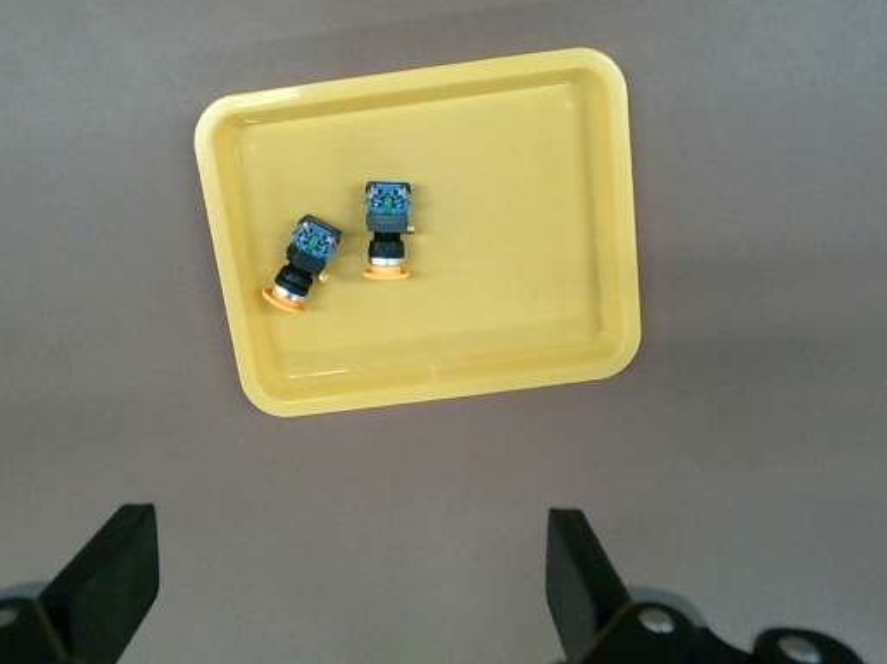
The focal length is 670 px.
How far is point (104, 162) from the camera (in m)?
0.545
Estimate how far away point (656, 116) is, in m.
0.533
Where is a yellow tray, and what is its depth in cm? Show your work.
Position in the image: (418, 81)
Edge pixels: (217, 260), (633, 208)
Size in the image = √((633 − 217)² + (260 − 208)²) = 419 px
True size ≈ 33.4 cm
Distance from the camera = focal length × true size ÷ size in the image = 670 × 33.4 ÷ 419 = 53.4 cm
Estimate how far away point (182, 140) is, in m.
0.541
